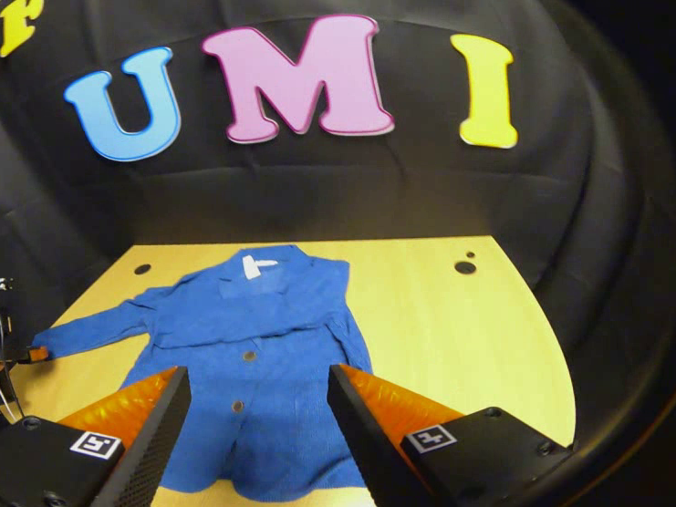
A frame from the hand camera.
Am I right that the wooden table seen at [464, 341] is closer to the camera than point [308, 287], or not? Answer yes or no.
yes
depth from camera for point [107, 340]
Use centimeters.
44.2 centimeters
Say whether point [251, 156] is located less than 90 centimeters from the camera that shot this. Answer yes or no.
yes
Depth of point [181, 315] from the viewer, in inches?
20.8 inches
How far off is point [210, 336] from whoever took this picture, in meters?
0.484 meters
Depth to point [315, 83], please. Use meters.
0.505 meters
